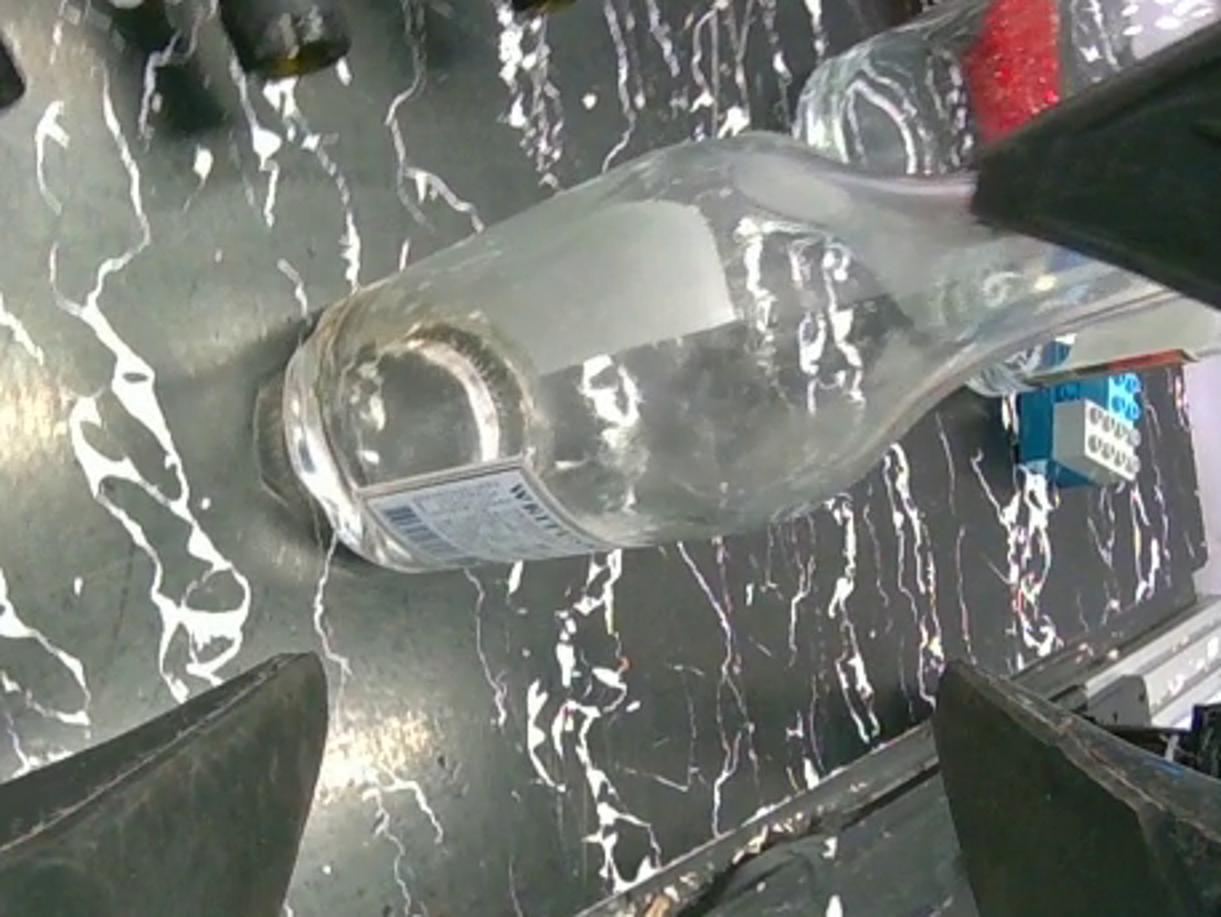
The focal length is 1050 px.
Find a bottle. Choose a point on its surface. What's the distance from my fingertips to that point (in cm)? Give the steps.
Where the fingertips would meet: pixel (628, 683), depth ≈ 14.9 cm
Bottle: pixel (675, 353), depth ≈ 20.6 cm
Ahead = object depth - fingertip depth = 20.6 - 14.9 = 5.7 cm
Right of the fingertips ≈ 0.9 cm
Down from the fingertips ≈ -5.8 cm
Total distance = √(ahead² + right² + down²) = √(5.7² + 0.9² + (-5.8)²) = 8.2 cm
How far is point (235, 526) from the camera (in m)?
0.293
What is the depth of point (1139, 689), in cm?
68.0
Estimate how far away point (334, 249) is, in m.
0.318
